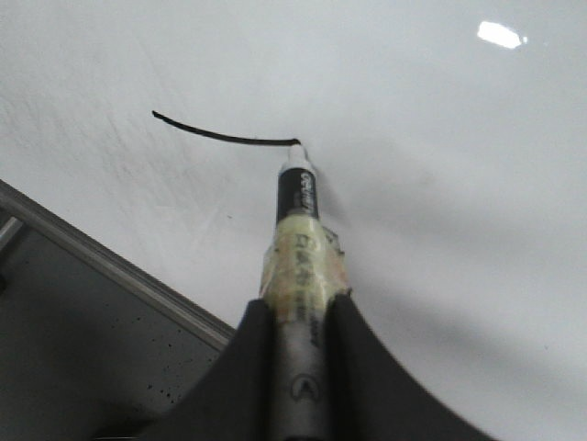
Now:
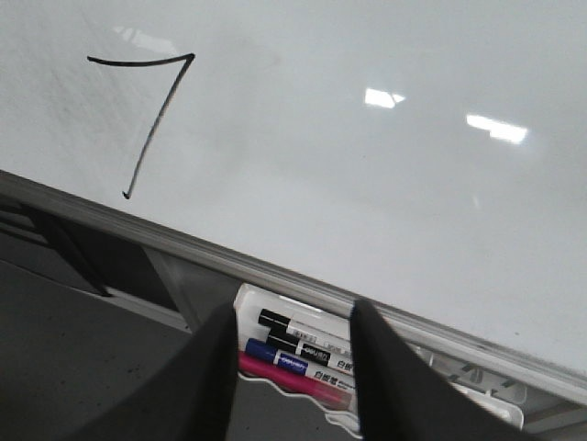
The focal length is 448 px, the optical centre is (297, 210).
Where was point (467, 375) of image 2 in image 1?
out of view
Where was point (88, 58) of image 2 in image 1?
[153, 113]
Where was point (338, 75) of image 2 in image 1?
[536, 228]
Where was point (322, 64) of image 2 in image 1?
[510, 205]
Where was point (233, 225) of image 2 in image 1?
hidden
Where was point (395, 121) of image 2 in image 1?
out of view
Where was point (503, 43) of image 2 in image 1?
out of view
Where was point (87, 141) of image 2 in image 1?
[149, 211]
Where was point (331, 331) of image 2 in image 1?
hidden
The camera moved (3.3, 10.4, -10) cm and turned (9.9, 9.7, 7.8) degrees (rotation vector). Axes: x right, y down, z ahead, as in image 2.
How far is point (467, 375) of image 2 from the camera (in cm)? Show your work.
In image 1: out of view, so can't triangulate
Depth: about 46.9 cm
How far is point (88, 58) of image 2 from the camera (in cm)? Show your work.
In image 1: (153, 113)
Lens distortion: small
Without the rotation = (153, 113) rotated by (-9.9, -9.7, -7.8) degrees = (60, 214)
Parallax in y = 214 - 58 = 156 px
Pixels from centre = 214 - 210 = 4 px
Depth = (focal length * move down - pixels from centre * move ahead) / parallax = (448 * 10.4 - 4 * (-10)) / 156 = (4659.2 - (-40)) / 156 = 4699.2 / 156 = 30.1 cm
